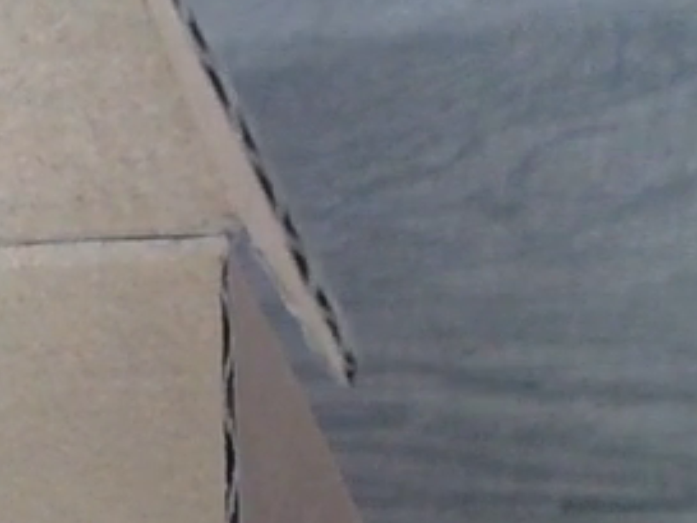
Query: What depth does the camera see the surface at (144, 141) at?
1: 2.3 cm 2: 7.7 cm 3: 1.2 cm 4: 4.2 cm
Result: 2
Query: Say which is more distant from the camera: the surface at (47, 21) or the surface at (386, 105).
1: the surface at (47, 21) 2: the surface at (386, 105)
Result: 2
Query: How far away from the viewer does the surface at (417, 31) sit?
1: 29.2 cm 2: 14.5 cm
Result: 1
